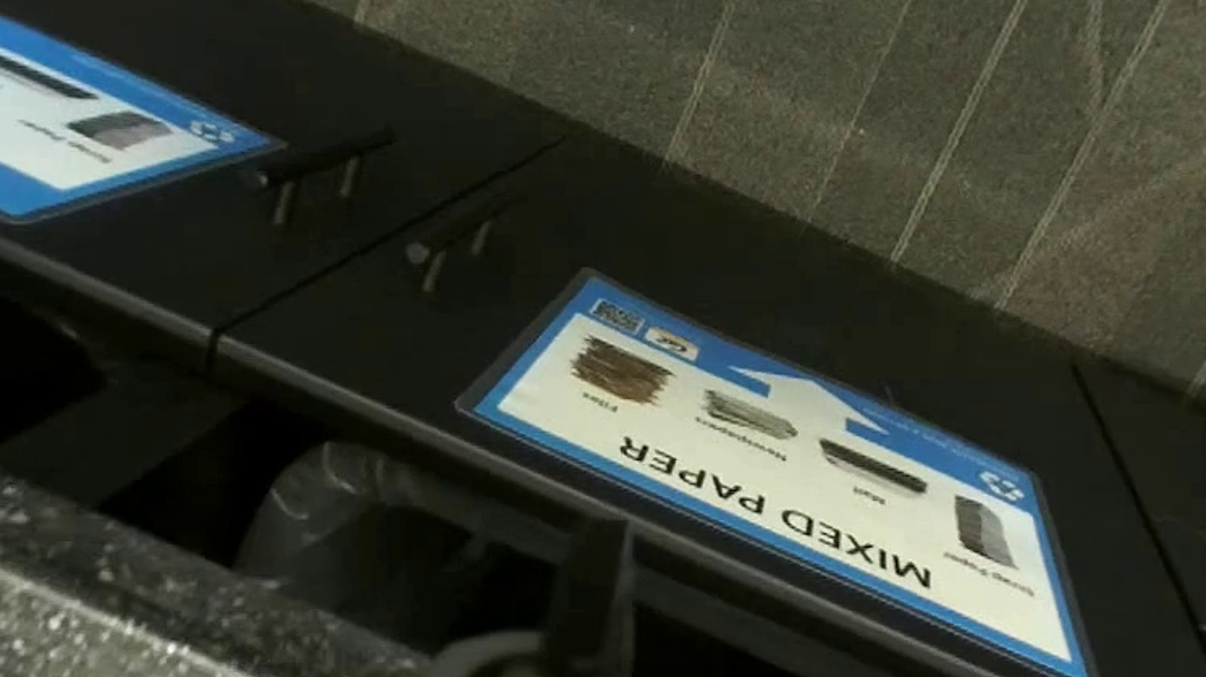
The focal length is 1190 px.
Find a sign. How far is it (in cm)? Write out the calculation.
Position in the image: (662, 404)
Edge pixels: (525, 343), (1066, 583)
Apparent size = sqrt((1066 - 525)^2 + (583 - 343)^2) = 592 px
True size: about 28.2 cm
Distance from the camera = focal length * true size / apparent size = 1190 * 28.2 / 592 = 56.7 cm
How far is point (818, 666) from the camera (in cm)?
48.3
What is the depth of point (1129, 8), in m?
1.00
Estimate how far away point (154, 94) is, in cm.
65.6
